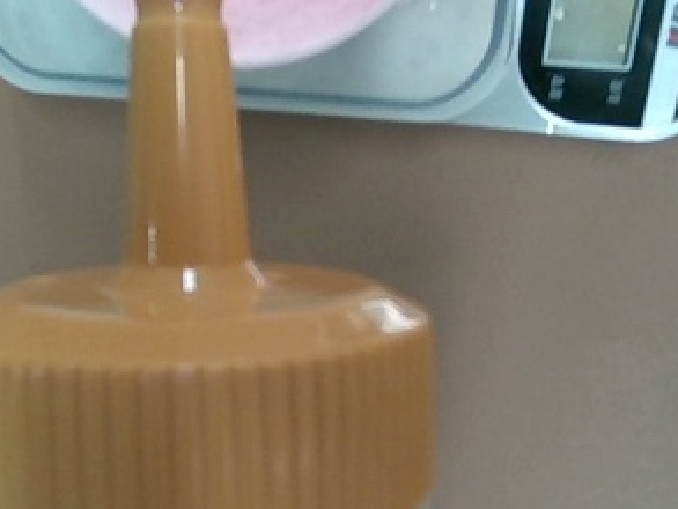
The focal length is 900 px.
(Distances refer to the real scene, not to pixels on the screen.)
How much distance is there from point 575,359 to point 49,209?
180mm

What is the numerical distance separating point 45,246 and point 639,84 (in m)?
0.197

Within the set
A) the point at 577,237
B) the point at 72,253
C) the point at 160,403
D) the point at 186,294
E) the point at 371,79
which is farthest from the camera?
the point at 72,253

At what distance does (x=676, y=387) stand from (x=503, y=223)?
0.245 ft

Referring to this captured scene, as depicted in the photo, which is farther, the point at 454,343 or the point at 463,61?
the point at 454,343

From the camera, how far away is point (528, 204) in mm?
267

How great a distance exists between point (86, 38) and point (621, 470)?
0.211 meters

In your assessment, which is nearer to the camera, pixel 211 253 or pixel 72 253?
pixel 211 253

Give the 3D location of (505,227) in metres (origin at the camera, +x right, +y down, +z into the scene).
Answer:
(0.049, -0.008, 0.271)

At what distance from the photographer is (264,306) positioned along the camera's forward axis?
24.3 centimetres

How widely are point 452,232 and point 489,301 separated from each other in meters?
0.025

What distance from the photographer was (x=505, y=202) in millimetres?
268

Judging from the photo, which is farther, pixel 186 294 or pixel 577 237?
pixel 577 237

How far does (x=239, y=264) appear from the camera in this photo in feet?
0.757

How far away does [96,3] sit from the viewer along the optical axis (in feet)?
0.565

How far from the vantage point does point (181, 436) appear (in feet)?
0.215

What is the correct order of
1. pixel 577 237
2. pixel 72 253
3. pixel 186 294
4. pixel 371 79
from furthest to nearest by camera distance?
pixel 72 253
pixel 577 237
pixel 371 79
pixel 186 294

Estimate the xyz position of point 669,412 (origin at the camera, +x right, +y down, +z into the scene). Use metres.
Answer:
(0.103, 0.050, 0.281)

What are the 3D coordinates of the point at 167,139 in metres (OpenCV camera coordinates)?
(-0.038, -0.025, 0.200)

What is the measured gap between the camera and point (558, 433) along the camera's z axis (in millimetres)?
292

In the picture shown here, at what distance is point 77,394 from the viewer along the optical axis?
0.213ft

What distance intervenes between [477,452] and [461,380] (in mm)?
28

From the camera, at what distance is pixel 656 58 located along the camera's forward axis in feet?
0.743
